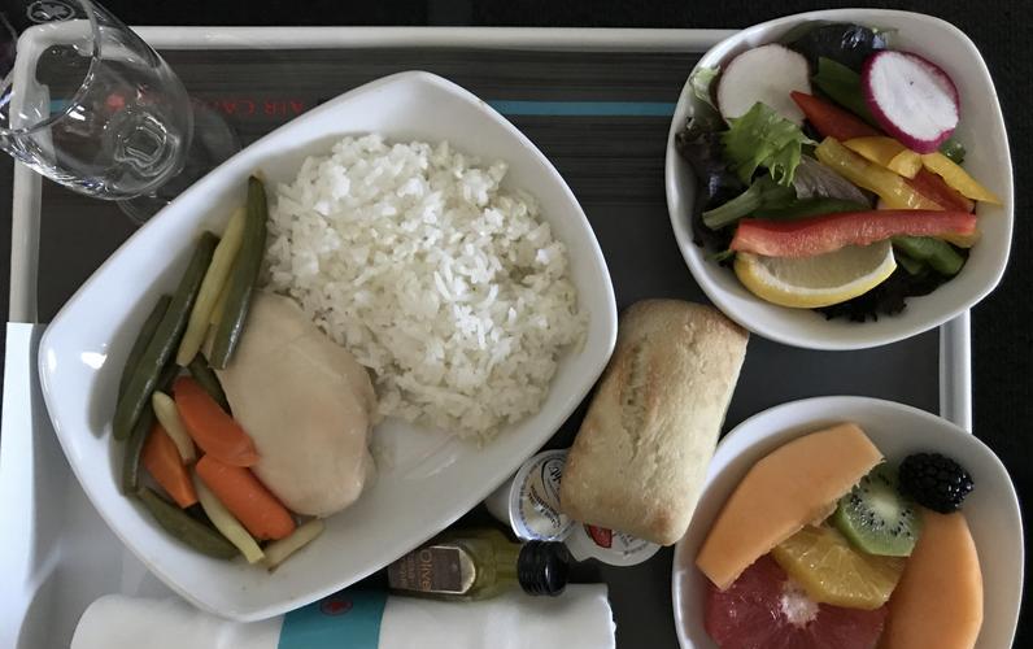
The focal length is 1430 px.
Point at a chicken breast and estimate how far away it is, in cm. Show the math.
Position in the image: (301, 409)
Opposite edges: (260, 292), (338, 510)
Size in the image = √((338 - 260)² + (510 - 292)²) = 232 px
Real size ≈ 9.0 cm
Distance = focal length × real size / size in the image = 1430 × 9.0 / 232 = 55.5 cm
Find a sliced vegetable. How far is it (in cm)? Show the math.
Position in the image: (844, 230)
Opposite edges: (732, 240), (973, 220)
Size in the image = √((973 - 732)² + (240 - 220)²) = 242 px
Real size ≈ 9.3 cm
Distance = focal length × real size / size in the image = 1430 × 9.3 / 242 = 55.0 cm
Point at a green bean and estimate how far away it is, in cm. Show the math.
Position in the image: (161, 342)
Opposite edges: (117, 438), (213, 235)
Size in the image = √((213 - 117)² + (438 - 235)²) = 225 px
Real size ≈ 8.7 cm
Distance = focal length × real size / size in the image = 1430 × 8.7 / 225 = 55.3 cm
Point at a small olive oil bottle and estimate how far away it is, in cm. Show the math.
Position in the image: (479, 566)
Opposite edges: (387, 570), (569, 563)
Size in the image = √((569 - 387)² + (570 - 563)²) = 182 px
Real size ≈ 7.0 cm
Distance = focal length × real size / size in the image = 1430 × 7.0 / 182 = 55.0 cm
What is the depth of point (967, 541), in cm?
56.3
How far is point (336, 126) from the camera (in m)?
0.555
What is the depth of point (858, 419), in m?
0.571
